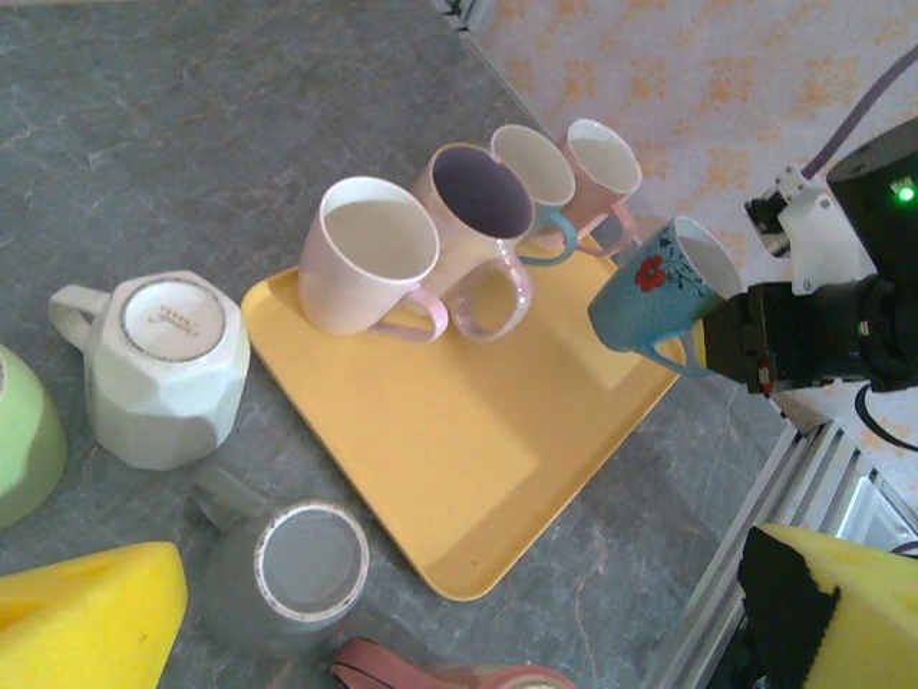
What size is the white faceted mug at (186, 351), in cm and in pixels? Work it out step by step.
Physical size ≈ 8.4 cm
Endpoints: (85, 390), (243, 330)
Size in the image = sqrt((243 - 85)^2 + (390 - 330)^2) = 169 px
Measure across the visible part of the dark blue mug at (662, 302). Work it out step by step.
Physical size ≈ 11.4 cm
Endpoints: (642, 355), (695, 221)
Size in the image = sqrt((695 - 642)^2 + (355 - 221)^2) = 144 px
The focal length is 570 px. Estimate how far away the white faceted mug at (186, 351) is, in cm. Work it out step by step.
Depth = focal length * physical size / size in the image = 570 * 8.4 / 169 = 28.3 cm
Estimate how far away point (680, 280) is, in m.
0.408
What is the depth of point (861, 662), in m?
0.066
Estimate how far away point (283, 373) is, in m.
0.395
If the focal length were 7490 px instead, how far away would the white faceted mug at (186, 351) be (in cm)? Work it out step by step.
Depth = focal length * physical size / size in the image = 7490 * 8.4 / 169 = 372.3 cm
